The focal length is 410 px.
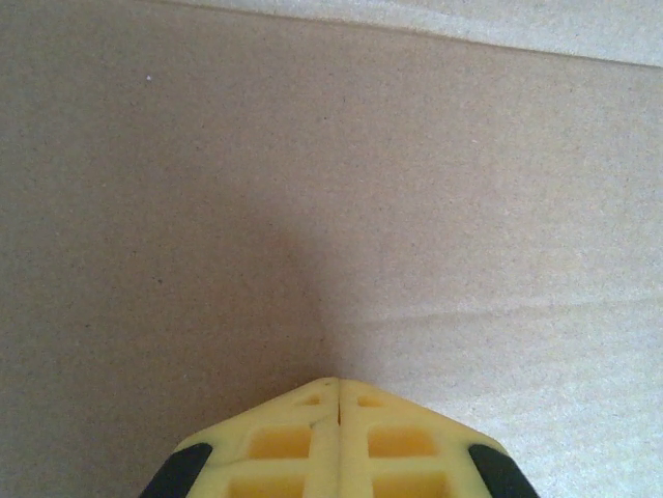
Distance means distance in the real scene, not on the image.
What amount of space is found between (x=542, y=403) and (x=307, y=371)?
71 mm

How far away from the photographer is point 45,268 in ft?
0.27

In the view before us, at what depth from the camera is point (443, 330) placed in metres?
0.11

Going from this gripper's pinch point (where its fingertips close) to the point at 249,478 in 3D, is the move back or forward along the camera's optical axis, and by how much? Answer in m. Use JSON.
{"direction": "back", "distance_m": 0.035}

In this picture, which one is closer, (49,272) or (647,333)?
(49,272)

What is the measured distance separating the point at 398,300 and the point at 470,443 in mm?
44

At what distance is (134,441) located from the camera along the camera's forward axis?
3.45 inches

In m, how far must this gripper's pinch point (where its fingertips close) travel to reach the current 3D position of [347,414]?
0.02

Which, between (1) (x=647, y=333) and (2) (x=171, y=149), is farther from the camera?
(1) (x=647, y=333)

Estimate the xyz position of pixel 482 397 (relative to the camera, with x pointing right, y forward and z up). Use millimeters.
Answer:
(42, 112, -40)

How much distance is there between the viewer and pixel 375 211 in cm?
10.2

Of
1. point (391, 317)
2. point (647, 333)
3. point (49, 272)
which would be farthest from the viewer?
point (647, 333)

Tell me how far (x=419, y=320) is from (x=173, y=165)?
70 mm

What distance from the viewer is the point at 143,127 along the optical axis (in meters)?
0.09

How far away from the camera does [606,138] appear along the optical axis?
122 mm

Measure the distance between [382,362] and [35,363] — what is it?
76 millimetres

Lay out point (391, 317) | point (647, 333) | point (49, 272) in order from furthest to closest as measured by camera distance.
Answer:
point (647, 333) > point (391, 317) > point (49, 272)

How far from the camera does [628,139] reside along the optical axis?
124 millimetres

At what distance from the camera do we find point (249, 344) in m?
0.09

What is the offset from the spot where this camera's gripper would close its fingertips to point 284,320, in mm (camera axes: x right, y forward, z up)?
(-12, 2, 18)

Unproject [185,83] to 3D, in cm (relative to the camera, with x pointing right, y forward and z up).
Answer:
(-3.1, 8.9, 3.6)

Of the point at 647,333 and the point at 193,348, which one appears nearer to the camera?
the point at 193,348

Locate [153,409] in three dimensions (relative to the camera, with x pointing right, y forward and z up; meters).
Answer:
(-0.038, 0.089, -0.034)

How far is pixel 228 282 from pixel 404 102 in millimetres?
62

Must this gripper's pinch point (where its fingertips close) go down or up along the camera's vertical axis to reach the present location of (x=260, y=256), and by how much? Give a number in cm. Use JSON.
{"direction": "up", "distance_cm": 3.3}

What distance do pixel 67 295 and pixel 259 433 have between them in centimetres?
4.9

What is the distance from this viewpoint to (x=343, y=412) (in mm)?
74
